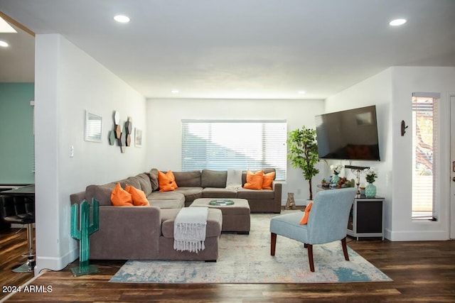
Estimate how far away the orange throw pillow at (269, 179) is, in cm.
703.9
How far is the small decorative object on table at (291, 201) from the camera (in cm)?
732.0
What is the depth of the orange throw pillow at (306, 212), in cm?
370.1
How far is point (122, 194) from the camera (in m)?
3.94
